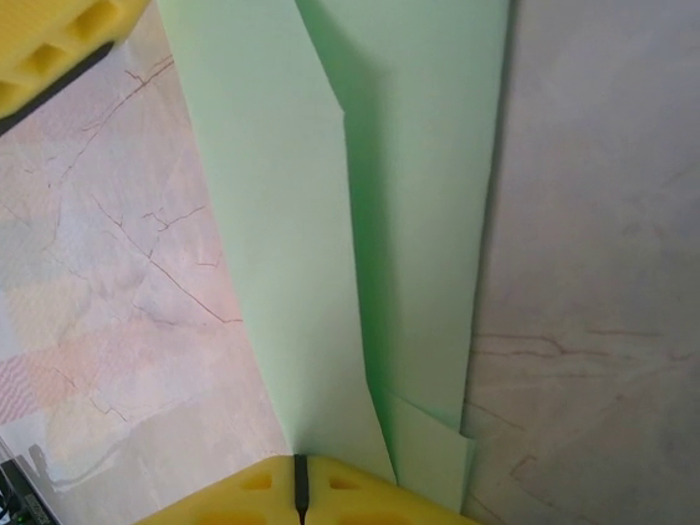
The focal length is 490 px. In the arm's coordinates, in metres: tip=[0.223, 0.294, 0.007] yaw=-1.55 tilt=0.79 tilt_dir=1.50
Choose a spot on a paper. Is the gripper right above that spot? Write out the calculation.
Paper: at (410, 69)
Where the gripper would land: (315, 476)
Offset right in the image ≈ 0.017 m
Offset up in the image ≈ 0.071 m
Image right, in the arm's axes = (cos(yaw), sin(yaw)) = (cos(-1.55), sin(-1.55)) = (0.021, -1.000)
Image up, in the arm's axes = (-sin(yaw), cos(yaw)) = (1.000, 0.021)
Move = offset right * image right + offset up * image up = 0.017 * (0.021, -1.000) + 0.071 * (1.000, 0.021) = (0.071, -0.016) m
New position = tip + move = (0.223, 0.294) + (0.071, -0.016) = (0.294, 0.278) m
Distance to move = sqrt(0.071^2 + (-0.016)^2) = 0.073 m
Lined up (within 0.02 m)? 0.073 >= 0.02, so no
